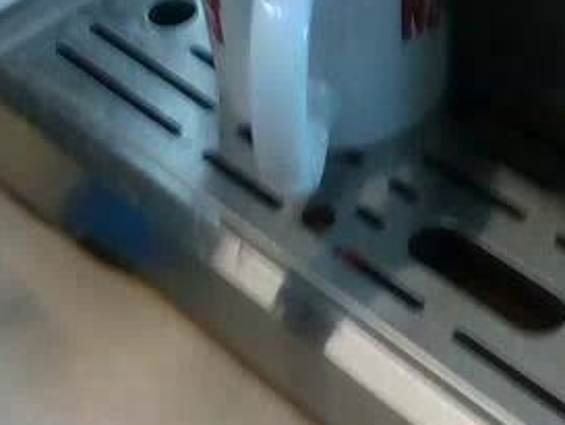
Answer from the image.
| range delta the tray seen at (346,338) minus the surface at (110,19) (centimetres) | -10.2 |
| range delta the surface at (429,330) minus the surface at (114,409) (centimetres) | -6.0 |
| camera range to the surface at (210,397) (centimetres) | 42.3 |
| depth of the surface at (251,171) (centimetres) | 41.3 |
